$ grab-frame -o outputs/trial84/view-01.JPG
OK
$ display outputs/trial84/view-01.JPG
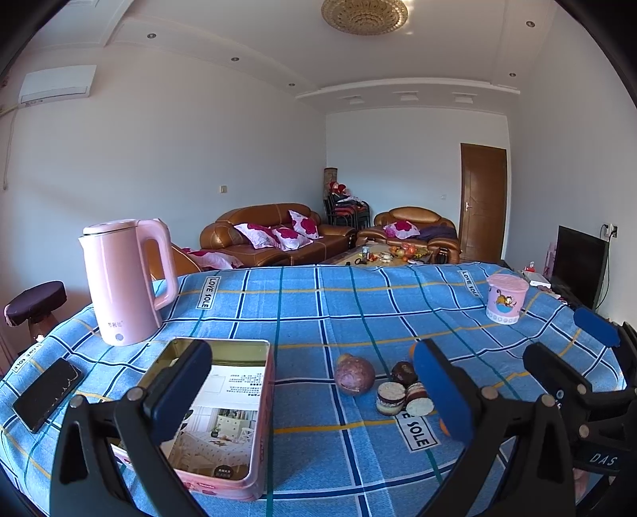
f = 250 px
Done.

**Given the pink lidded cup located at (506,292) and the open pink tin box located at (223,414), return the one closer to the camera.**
The open pink tin box is closest.

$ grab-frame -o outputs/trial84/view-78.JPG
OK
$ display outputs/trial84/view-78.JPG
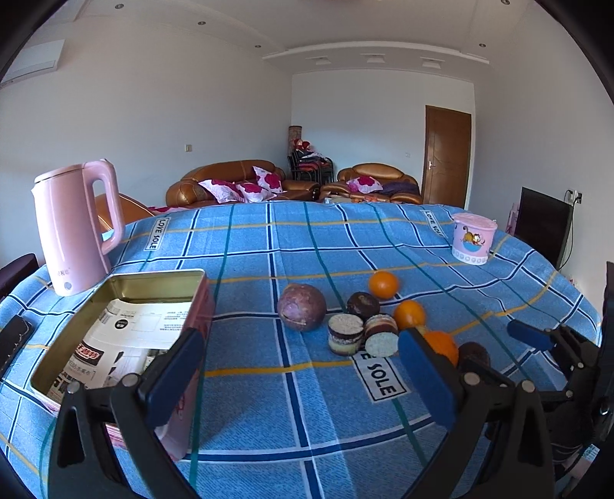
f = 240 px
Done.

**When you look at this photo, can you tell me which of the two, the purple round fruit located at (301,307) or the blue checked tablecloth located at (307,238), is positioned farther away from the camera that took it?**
That would be the blue checked tablecloth.

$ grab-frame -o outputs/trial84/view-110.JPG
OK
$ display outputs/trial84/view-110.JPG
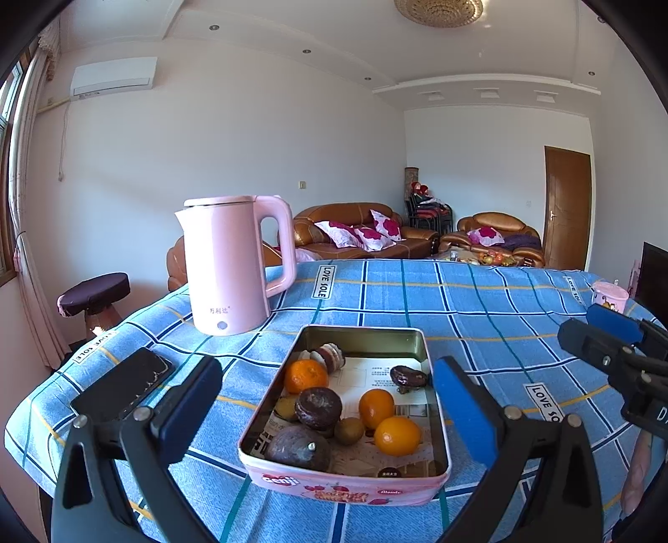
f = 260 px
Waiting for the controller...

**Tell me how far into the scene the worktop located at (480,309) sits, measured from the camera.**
It's roughly 40.6 cm from the lens.

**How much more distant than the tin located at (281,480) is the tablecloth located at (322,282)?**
The gap is 36.6 cm.

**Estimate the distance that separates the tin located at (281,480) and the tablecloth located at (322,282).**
Somewhere around 39.4 cm.

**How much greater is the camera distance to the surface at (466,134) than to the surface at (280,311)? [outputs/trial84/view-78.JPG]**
by 270.2 cm

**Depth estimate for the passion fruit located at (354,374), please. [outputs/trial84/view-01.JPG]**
The depth is 25.4 cm.

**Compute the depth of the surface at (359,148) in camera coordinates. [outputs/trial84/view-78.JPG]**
Roughly 382.6 cm.

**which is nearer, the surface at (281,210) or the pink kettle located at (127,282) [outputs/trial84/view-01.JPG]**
I'd say the pink kettle located at (127,282).

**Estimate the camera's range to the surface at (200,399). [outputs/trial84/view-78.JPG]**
The camera is 15.5 cm from the surface at (200,399).

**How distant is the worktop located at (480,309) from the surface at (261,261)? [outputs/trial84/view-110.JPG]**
About 39.8 cm apart.

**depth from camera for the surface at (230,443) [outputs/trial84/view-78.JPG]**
Around 12.1 cm.

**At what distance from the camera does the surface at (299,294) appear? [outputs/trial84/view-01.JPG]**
Close to 49.5 cm.

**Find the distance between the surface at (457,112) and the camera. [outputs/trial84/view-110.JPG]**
326.1 cm.

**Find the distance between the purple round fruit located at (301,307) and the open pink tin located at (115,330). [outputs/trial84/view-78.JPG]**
It comes to 22.1 cm.

